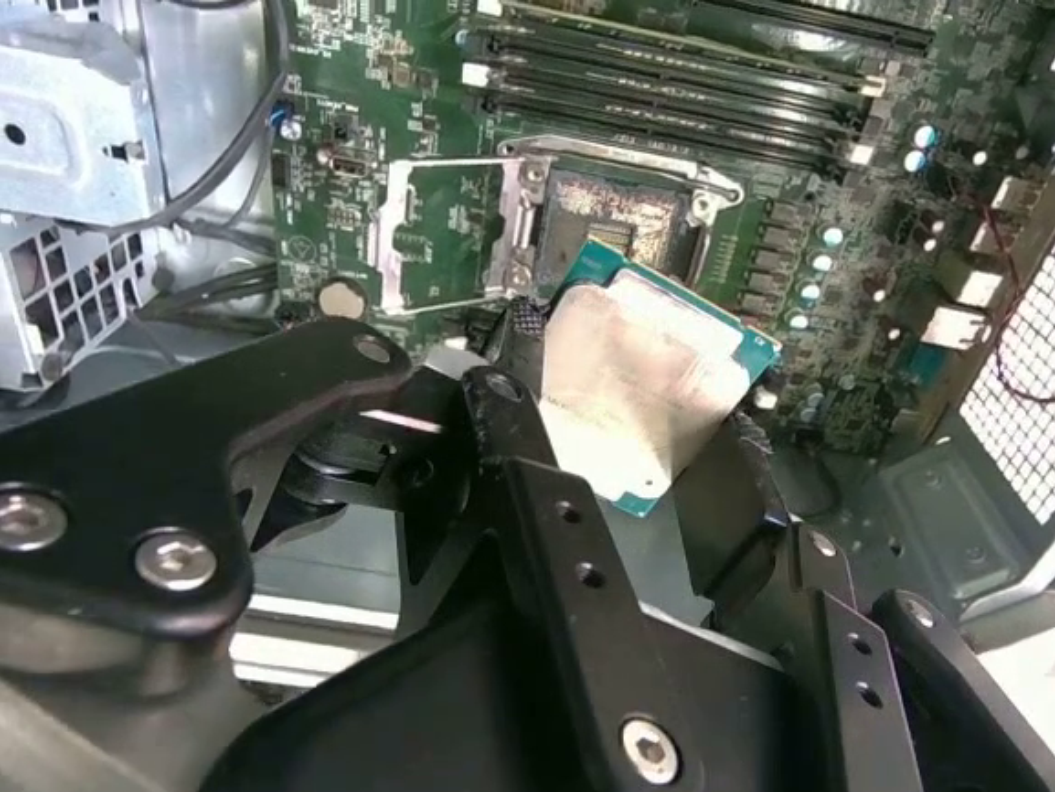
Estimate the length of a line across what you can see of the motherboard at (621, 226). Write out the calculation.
True size ≈ 29.4 cm
Opposite edges: (278, 226), (973, 226)
Size in the image = 973 - 278 = 695 px
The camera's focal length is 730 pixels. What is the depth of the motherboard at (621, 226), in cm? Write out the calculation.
Depth = focal length · true size / size in the image = 730 · 29.4 / 695 = 30.9 cm
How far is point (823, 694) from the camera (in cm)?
8.1
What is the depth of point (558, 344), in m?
0.14
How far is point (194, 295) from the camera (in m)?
0.34
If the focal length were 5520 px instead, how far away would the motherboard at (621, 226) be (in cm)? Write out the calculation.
Depth = focal length · true size / size in the image = 5520 · 29.4 / 695 = 233.5 cm
